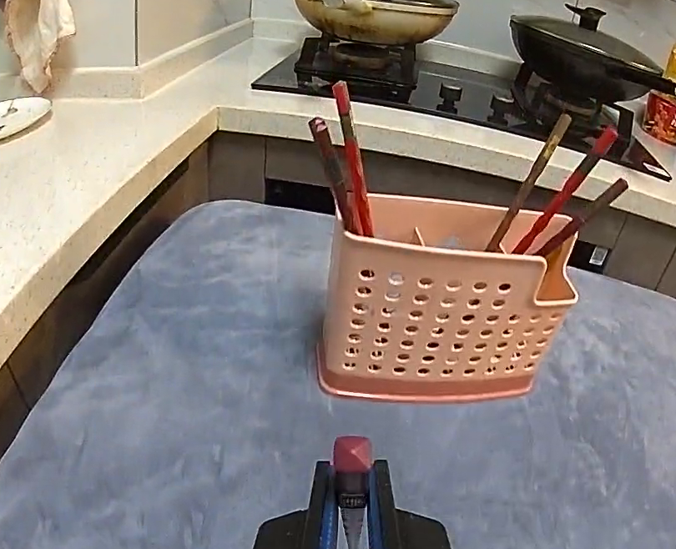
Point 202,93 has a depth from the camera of 80 cm.
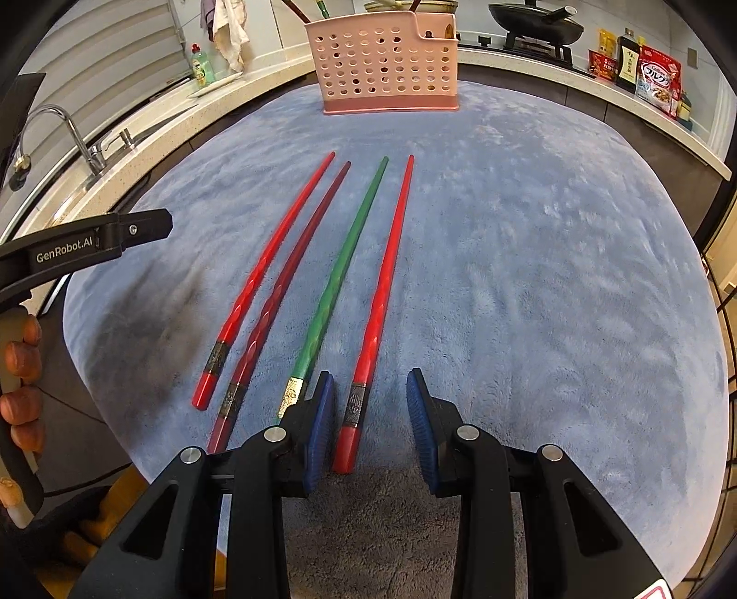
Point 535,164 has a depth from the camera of 21 cm.
